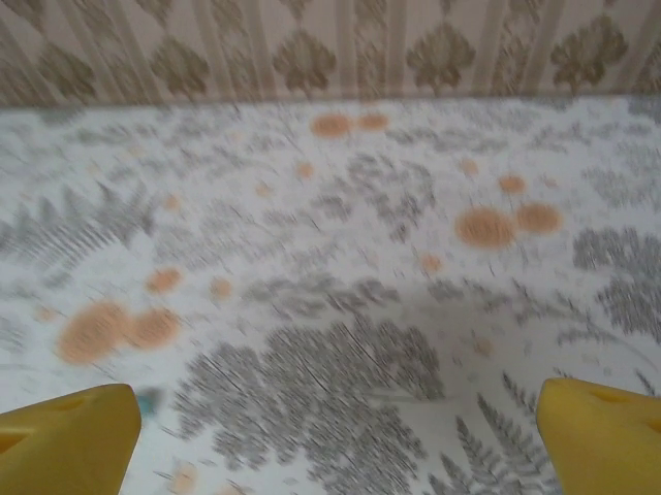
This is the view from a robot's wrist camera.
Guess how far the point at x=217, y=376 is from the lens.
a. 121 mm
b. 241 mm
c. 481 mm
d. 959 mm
b
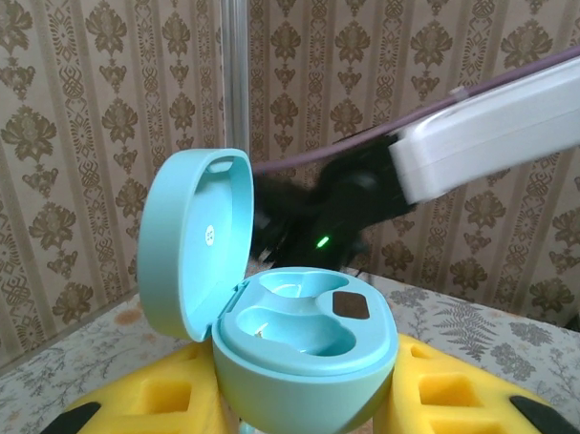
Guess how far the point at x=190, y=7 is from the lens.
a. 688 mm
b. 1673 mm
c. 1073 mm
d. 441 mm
a
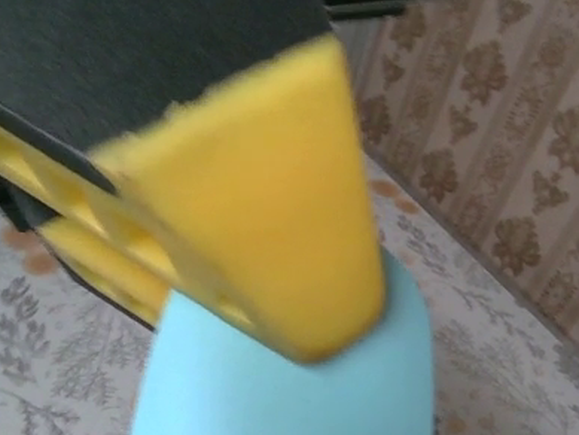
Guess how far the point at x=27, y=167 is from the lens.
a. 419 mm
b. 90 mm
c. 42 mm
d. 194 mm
b
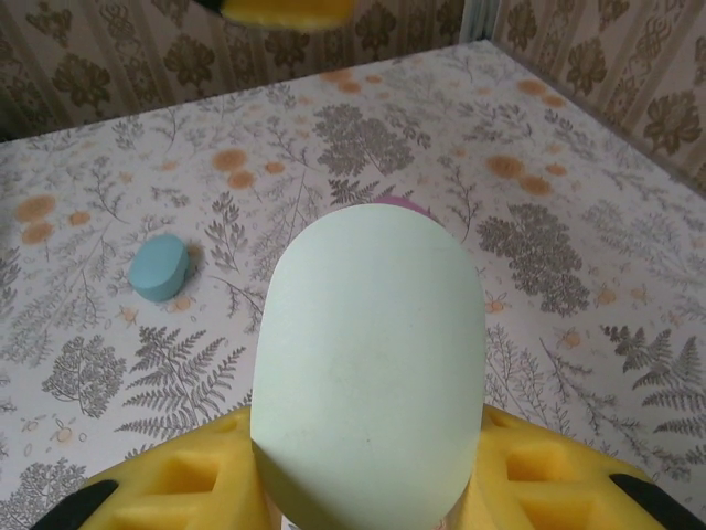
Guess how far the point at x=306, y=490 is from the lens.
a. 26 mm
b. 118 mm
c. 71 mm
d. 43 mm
c
